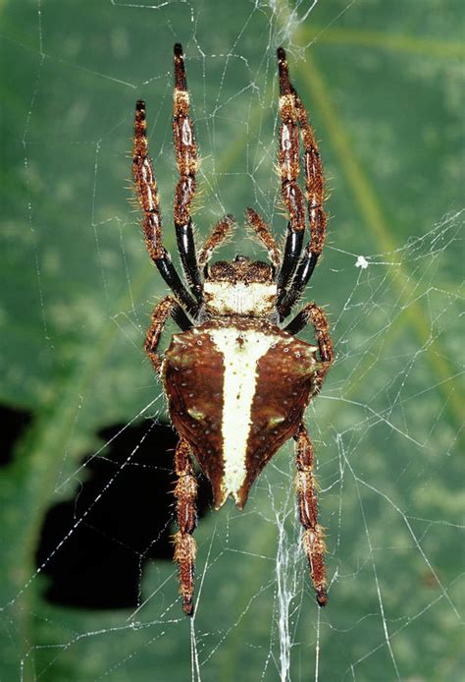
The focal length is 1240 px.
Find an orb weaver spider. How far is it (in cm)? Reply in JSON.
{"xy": [238, 331], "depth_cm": 8.8}
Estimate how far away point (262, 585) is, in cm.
9.9
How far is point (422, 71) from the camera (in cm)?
9.5
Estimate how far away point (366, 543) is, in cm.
9.8
